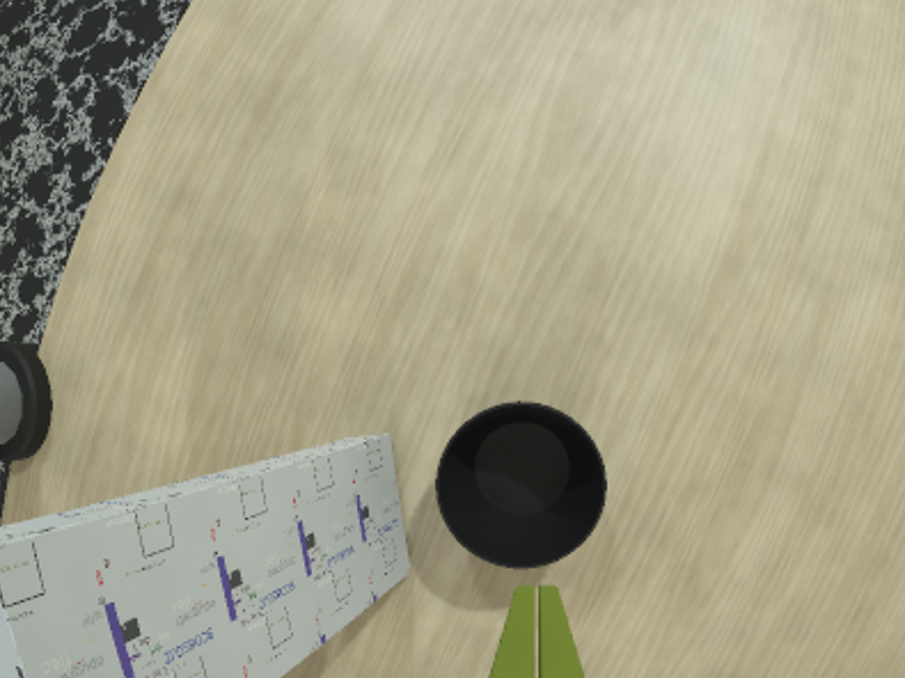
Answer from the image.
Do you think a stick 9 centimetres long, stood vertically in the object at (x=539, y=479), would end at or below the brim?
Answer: no
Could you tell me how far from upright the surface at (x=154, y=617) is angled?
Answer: approximately 12°
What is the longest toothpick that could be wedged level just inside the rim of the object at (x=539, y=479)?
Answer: approximately 8 centimetres
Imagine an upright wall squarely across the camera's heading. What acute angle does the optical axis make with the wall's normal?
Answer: approximately 83°
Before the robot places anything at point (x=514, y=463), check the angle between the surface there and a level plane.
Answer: approximately 0°
